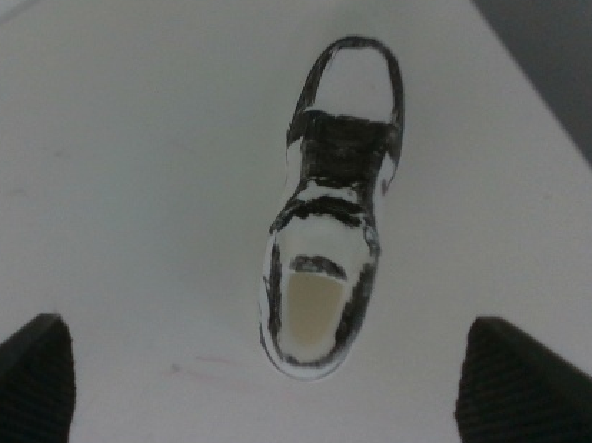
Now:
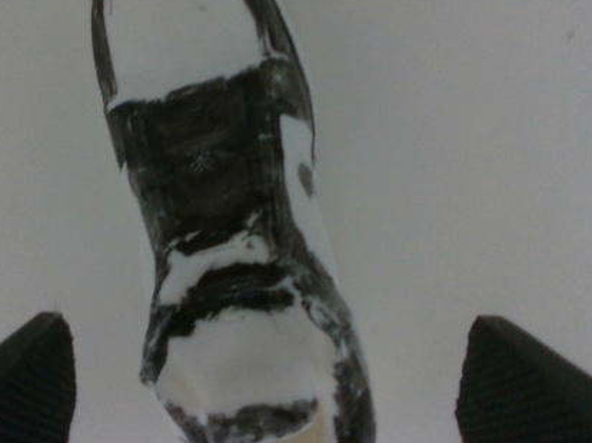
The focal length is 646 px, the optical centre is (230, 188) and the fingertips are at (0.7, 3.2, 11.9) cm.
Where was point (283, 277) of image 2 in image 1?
[360, 212]
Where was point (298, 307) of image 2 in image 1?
[360, 229]
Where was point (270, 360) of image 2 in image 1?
[336, 244]
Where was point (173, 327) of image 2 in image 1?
[298, 211]
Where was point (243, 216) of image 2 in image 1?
[351, 181]
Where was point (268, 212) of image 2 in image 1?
[364, 184]
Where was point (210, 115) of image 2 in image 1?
[355, 133]
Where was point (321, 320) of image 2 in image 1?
[369, 237]
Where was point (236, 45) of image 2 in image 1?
[381, 110]
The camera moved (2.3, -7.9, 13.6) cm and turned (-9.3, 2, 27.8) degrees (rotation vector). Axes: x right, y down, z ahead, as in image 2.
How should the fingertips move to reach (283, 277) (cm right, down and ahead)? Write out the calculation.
Match in image 1: (360, 212)
Lens distortion: small
Corrected for the turn = (360, 212) rotated by (9.3, -2, -27.8) degrees = (310, 52)
Disparity in y = 52 − 277 = -225 px
Pixels from centre = 52 − 188 = -136 px
Depth = (focal length × move down − pixels from centre × move ahead) ÷ disparity = (646 × (-7.9) − (-136) × 13.6) ÷ (-225) = (-5103.4 − (-1849.6)) ÷ (-225) = -3253.8 ÷ (-225) = 14.5 cm
Right of the camera = (x − centre x) × depth ÷ focal length = (283 − 230) × 14.5 ÷ 646 = 1.2 cm
Down from the camera = (y − centre y) × depth ÷ focal length = (277 − 188) × 14.5 ÷ 646 = 2.0 cm
From the fingertips = (right, down, depth) − fingertips = (1.2, 2.0, 14.5) − (0.7, 3.2, 11.9) = (0.5, -1.2, 2.6) cm
Is that point where the fingertips would close? no
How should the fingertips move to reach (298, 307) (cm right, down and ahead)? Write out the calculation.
Match in image 1: (360, 229)
Lens distortion: small
Corrected for the turn = (360, 229) rotated by (9.3, -2, -27.8) degrees = (318, 68)
Disparity in y = 68 − 307 = -239 px
Pixels from centre = 68 − 188 = -120 px
Depth = (focal length × move down − pixels from centre × move ahead) ÷ disparity = (646 × (-7.9) − (-120) × 13.6) ÷ (-239) = (-5103.4 − (-1632)) ÷ (-239) = -3471.4 ÷ (-239) = 14.5 cm
Right of the camera = (x − centre x) × depth ÷ focal length = (298 − 230) × 14.5 ÷ 646 = 1.5 cm
Down from the camera = (y − centre y) × depth ÷ focal length = (307 − 188) × 14.5 ÷ 646 = 2.7 cm
From the fingertips = (right, down, depth) − fingertips = (1.5, 2.7, 14.5) − (0.7, 3.2, 11.9) = (0.8, -0.5, 2.6) cm
Is that point where the fingertips would close? no
